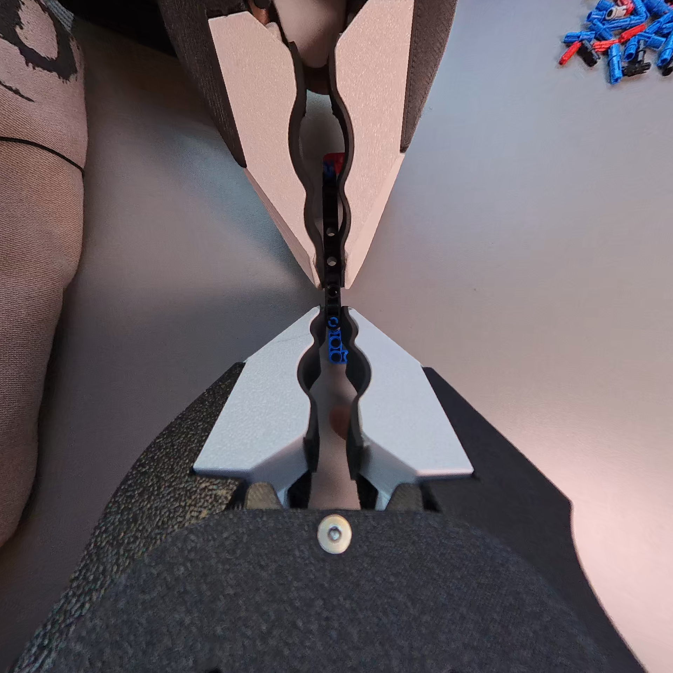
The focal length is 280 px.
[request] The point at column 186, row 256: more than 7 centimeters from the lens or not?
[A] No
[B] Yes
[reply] B
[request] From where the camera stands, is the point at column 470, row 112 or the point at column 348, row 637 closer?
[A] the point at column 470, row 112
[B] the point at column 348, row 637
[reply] B
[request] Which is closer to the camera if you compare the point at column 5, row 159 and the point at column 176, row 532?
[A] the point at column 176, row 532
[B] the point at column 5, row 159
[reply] A
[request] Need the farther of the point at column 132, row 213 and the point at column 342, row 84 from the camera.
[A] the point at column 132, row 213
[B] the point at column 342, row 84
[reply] A
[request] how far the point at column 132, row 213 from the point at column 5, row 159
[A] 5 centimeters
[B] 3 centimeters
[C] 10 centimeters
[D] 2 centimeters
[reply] A
